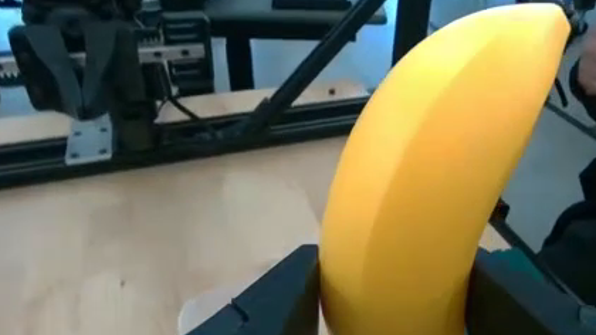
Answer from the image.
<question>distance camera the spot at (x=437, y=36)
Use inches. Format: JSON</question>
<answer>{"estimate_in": 3.5}</answer>
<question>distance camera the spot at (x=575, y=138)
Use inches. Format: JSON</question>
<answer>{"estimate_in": 89.2}</answer>
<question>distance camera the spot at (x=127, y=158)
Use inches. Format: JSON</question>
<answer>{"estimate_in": 22.9}</answer>
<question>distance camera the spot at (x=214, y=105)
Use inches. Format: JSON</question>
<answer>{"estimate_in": 28.3}</answer>
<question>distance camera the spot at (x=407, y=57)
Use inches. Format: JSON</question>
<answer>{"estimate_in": 3.6}</answer>
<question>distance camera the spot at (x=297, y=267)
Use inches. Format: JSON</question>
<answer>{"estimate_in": 3.7}</answer>
